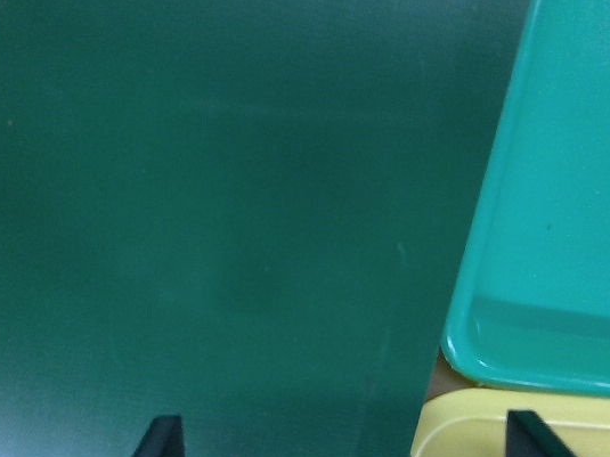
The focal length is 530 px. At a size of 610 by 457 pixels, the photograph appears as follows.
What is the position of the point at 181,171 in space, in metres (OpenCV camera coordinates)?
(-0.037, -0.017, 0.160)

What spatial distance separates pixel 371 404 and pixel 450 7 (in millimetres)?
128

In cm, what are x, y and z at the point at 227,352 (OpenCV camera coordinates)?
(-2.5, 4.1, 17.2)

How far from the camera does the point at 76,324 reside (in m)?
0.167

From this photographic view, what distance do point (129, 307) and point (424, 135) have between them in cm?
10.7

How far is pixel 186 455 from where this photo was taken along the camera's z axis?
0.179 m

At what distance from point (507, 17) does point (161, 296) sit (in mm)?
135

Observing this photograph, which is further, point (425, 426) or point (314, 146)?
point (425, 426)

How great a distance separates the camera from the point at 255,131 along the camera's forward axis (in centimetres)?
15.9

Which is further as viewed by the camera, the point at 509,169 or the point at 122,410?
the point at 509,169

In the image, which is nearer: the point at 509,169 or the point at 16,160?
the point at 16,160

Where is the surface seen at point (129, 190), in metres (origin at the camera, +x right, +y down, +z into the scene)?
(-0.053, -0.011, 0.160)

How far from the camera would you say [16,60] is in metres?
0.150

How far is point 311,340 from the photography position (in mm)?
174

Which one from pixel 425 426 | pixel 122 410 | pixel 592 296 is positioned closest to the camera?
pixel 122 410

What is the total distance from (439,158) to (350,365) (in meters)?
0.073

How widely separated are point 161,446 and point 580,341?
0.677 ft

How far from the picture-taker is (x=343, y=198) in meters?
0.165

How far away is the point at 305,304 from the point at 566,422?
14.5 cm

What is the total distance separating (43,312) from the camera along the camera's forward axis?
6.50 inches

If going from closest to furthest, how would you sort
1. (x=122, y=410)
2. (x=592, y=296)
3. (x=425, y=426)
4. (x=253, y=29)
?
(x=253, y=29) → (x=122, y=410) → (x=425, y=426) → (x=592, y=296)

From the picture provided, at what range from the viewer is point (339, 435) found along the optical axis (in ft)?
0.595

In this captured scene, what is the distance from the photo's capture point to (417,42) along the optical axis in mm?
158
